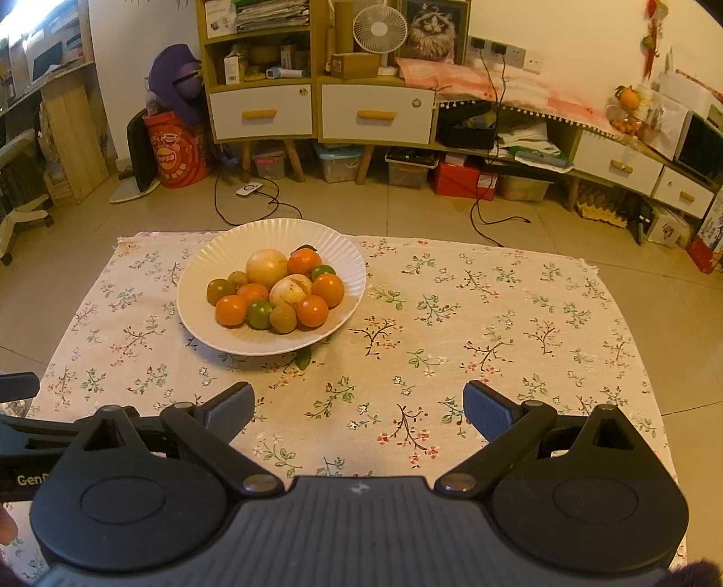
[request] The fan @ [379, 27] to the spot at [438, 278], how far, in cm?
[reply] I'd say 96.7 cm.
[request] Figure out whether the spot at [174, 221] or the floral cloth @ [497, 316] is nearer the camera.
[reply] Closer: the floral cloth @ [497, 316]
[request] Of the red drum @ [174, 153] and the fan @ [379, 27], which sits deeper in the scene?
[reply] The red drum.
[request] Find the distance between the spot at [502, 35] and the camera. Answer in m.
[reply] It's 0.862 m away.
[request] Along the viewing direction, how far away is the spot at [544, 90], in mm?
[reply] It's about 863 mm away.
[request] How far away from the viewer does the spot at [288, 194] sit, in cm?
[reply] Around 113.6 cm.
